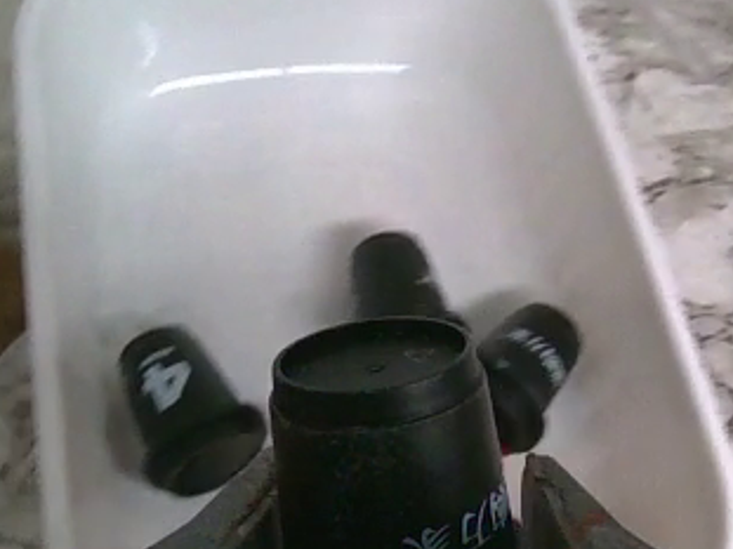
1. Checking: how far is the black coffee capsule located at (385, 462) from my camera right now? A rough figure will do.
The black coffee capsule located at (385, 462) lies at roughly 12 centimeters from the camera.
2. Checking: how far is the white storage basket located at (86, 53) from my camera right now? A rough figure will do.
The white storage basket located at (86, 53) lies at roughly 29 centimeters from the camera.
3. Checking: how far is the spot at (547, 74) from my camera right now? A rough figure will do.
The spot at (547, 74) lies at roughly 30 centimeters from the camera.
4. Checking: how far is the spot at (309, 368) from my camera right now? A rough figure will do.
The spot at (309, 368) lies at roughly 13 centimeters from the camera.
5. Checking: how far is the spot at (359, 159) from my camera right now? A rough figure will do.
The spot at (359, 159) lies at roughly 33 centimeters from the camera.
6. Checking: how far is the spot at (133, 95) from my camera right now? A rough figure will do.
The spot at (133, 95) lies at roughly 32 centimeters from the camera.
